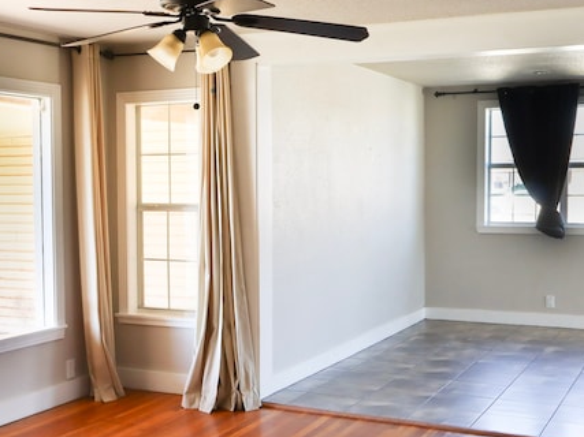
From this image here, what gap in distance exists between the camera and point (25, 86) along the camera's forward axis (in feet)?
17.4

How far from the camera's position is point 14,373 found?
5.24 meters

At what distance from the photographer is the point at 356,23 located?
16.6 feet

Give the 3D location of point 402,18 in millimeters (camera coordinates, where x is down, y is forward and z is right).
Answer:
(-1139, 4924, 630)

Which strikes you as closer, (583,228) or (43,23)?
(43,23)

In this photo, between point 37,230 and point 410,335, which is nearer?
point 37,230

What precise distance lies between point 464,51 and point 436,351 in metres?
3.19

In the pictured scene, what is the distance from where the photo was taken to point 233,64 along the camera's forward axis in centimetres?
550

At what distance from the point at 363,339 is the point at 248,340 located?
2.08 meters

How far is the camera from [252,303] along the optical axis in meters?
5.58

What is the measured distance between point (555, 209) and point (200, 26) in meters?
6.13

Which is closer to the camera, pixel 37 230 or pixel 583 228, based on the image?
pixel 37 230

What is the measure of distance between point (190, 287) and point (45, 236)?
104cm

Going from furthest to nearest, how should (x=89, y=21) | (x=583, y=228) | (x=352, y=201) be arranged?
(x=583, y=228), (x=352, y=201), (x=89, y=21)

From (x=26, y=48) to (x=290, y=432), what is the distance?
284cm

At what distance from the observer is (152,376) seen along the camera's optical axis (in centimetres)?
597

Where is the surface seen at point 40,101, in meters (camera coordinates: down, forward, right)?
(-0.75, 5.52, -1.61)

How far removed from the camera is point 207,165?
5.47 meters

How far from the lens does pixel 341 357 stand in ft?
22.6

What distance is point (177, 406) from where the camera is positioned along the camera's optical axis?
5.55 m

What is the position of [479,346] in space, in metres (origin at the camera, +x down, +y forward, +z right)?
(1.13, 7.56, 1.65)

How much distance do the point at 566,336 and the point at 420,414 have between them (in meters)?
3.25

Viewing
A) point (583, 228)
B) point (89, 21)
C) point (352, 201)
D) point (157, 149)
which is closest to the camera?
point (89, 21)
